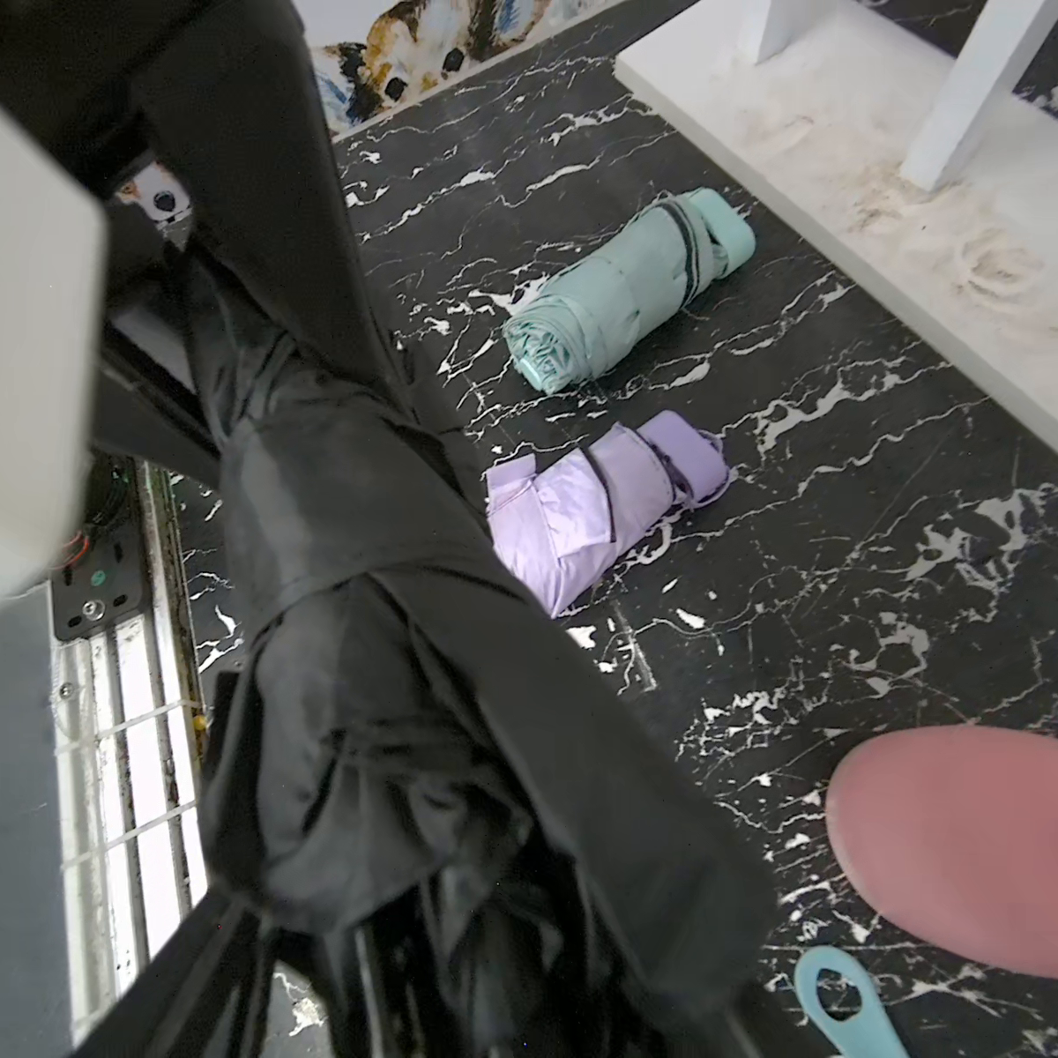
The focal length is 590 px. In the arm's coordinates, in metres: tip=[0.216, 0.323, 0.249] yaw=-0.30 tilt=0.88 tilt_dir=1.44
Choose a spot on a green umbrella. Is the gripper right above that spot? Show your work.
Green umbrella: at (622, 293)
Where the gripper would land: (537, 829)
Gap right in the picture ≈ 0.066 m
Gap up in the picture ≈ 0.266 m
Picture right, in the arm's axes = (cos(yaw), sin(yaw)) = (cos(-0.30), sin(-0.30)) = (0.955, -0.296)
Picture up, in the arm's axes = (-sin(yaw), cos(yaw)) = (0.296, 0.955)
Move = gap right * picture right + gap up * picture up = 0.066 * (0.955, -0.296) + 0.266 * (0.296, 0.955) = (0.142, 0.234) m
Target = tip + move = (0.216, 0.323) + (0.142, 0.234) = (0.358, 0.557) m
Length of the move = sqrt(0.142^2 + 0.234^2) = 0.274 m
Lined up (within 0.02 m)? 0.274 >= 0.02, so no
